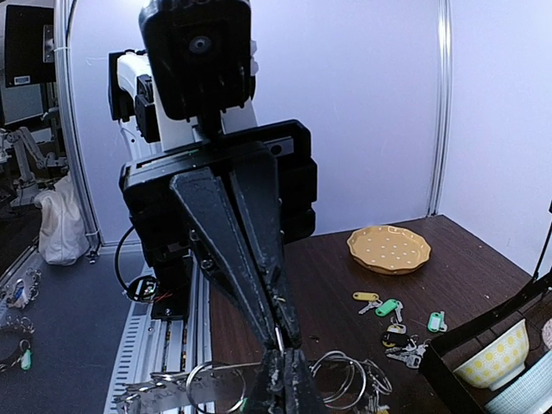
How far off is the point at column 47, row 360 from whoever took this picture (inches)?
It's 13.3 inches away.
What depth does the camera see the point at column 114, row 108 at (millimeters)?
I'd estimate 405 millimeters.
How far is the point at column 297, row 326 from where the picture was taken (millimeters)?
Around 94 millimeters.
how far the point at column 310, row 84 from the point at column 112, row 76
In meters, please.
It comes to 0.454 meters.
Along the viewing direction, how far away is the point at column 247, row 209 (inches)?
It's roughly 4.5 inches from the lens.
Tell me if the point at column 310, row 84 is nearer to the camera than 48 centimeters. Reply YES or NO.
NO
